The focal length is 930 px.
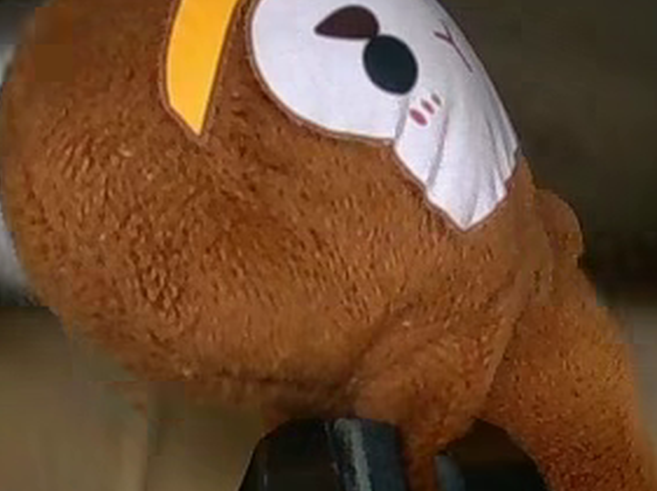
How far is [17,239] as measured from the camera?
97mm

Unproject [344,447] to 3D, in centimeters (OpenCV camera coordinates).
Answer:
(0.2, 1.9, 8.4)

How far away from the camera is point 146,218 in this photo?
9.2 cm

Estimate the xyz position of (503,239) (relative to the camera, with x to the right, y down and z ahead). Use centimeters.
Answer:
(1.9, 0.0, 10.0)

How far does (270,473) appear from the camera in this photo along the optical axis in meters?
0.080

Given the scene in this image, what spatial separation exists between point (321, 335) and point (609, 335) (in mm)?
46

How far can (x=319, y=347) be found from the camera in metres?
0.090

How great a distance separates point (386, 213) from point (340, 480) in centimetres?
2.9

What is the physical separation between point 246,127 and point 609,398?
54mm

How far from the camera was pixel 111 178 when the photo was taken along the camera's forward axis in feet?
0.305

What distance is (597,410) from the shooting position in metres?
0.108

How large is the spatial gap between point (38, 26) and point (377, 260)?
0.049 m

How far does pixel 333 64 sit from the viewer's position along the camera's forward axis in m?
0.100

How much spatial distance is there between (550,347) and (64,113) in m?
0.060

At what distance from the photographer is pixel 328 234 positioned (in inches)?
3.66

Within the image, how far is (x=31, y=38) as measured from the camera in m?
0.107

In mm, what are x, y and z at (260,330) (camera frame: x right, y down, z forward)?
(-6, 9, 90)
